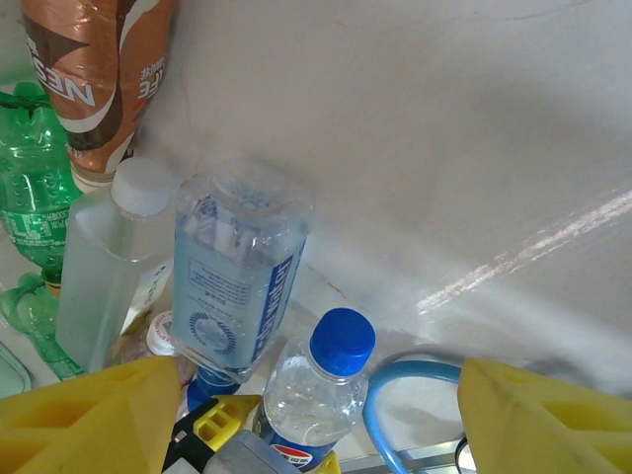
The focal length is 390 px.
Input: In the horizontal range covered by the white cap located at 141,187 and the green bottle located at 38,190, is the green bottle located at 38,190 at the right or left end?
Output: left
Input: From the camera's view, if a tape measure were pulled out from the white cap located at 141,187 to reach the gripper, which way would it extend, left or right?
Output: right
